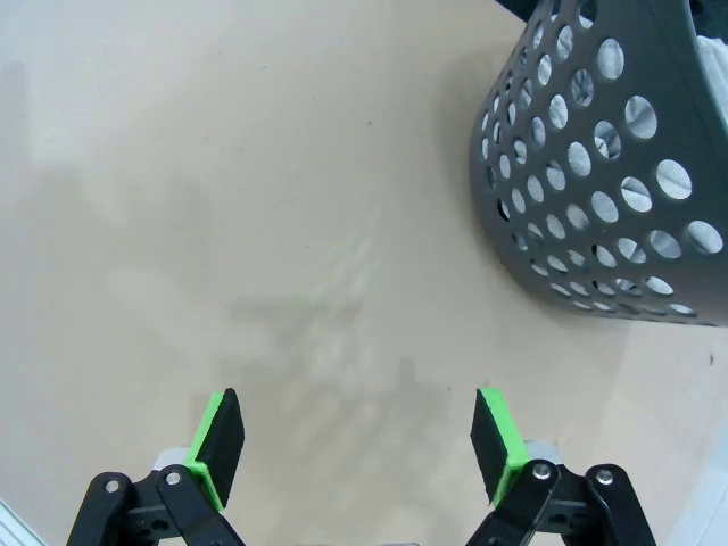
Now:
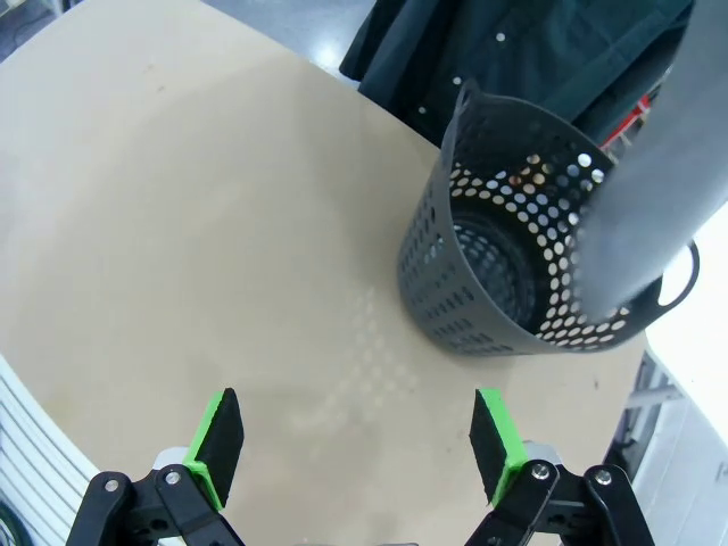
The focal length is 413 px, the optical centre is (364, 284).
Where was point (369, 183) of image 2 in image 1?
[409, 42]
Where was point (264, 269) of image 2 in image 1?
[231, 175]
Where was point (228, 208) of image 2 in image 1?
[175, 83]
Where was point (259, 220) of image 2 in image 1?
[226, 95]
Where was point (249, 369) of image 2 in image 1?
[206, 356]
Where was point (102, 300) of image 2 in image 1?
out of view
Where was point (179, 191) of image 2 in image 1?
[103, 68]
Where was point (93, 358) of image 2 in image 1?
out of view
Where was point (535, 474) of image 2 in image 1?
on the gripper
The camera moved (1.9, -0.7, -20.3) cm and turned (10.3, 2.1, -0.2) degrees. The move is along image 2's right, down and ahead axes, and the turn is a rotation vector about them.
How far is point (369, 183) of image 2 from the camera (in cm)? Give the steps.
In image 1: (409, 42)
Lens distortion: too large to triangulate
Depth by eye ≈ 51.8 cm
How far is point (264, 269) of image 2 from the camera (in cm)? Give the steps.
In image 1: (231, 175)
Lens distortion: too large to triangulate
Depth by eye ≈ 45.5 cm
